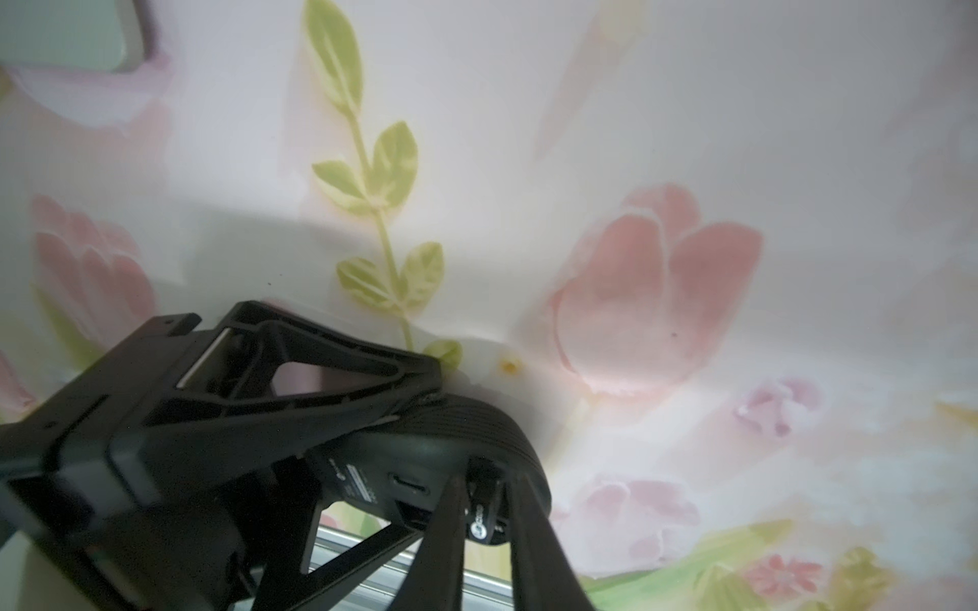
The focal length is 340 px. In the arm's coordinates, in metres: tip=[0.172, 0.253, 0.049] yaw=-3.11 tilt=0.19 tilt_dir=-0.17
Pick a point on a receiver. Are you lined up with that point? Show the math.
Receiver: at (480, 523)
Where the gripper would land: (492, 462)
Gap right in the image ≈ -0.001 m
Gap up in the image ≈ -0.014 m
Image right, in the arm's axes = (cos(yaw), sin(yaw)) = (cos(-3.11), sin(-3.11)) = (-1.000, -0.032)
Image up, in the arm's axes = (-sin(yaw), cos(yaw)) = (0.032, -1.000)
Move = gap right · image right + gap up · image up = -0.001 · (-1.000, -0.032) + (-0.014) · (0.032, -1.000) = (0.001, 0.014) m
Target = tip + move = (0.172, 0.253) + (0.001, 0.014) = (0.173, 0.267) m
Length of the move = √(0.001² + 0.014²) = 0.014 m
Lined up (within 0.02 m)? 0.014 < 0.02, so yes
